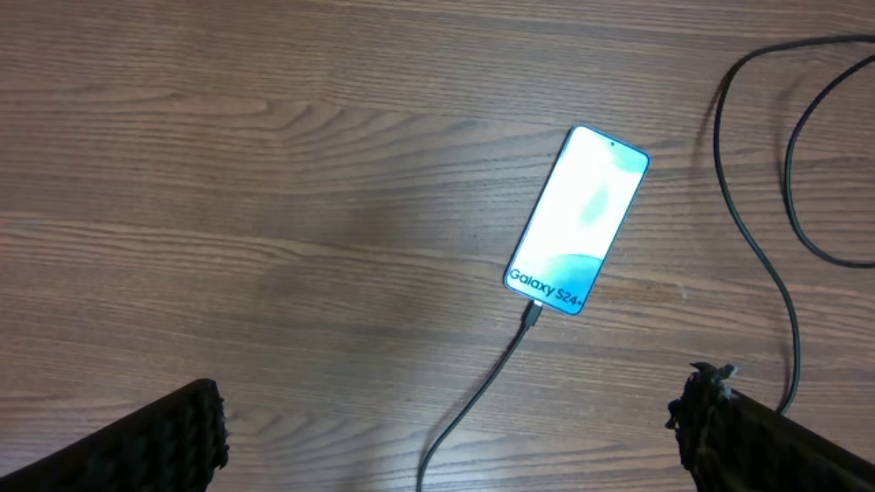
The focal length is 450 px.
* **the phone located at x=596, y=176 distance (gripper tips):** 339 mm
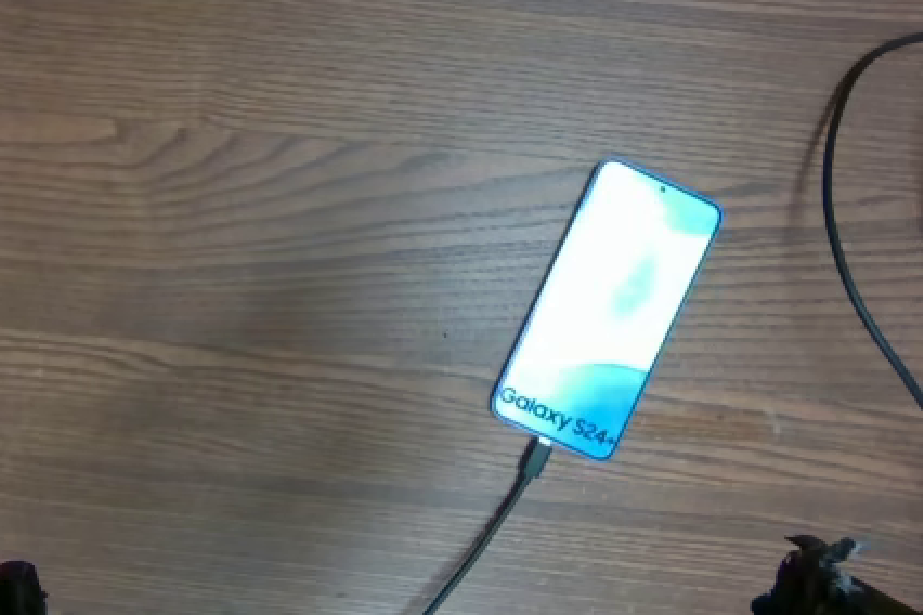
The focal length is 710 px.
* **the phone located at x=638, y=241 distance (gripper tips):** 339 mm
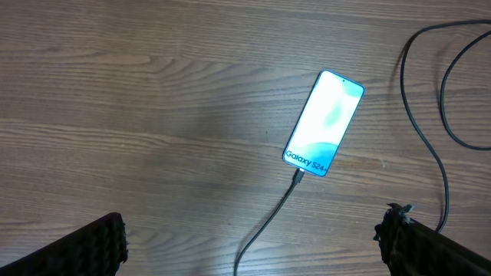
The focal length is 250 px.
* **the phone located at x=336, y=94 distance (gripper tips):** 342 mm
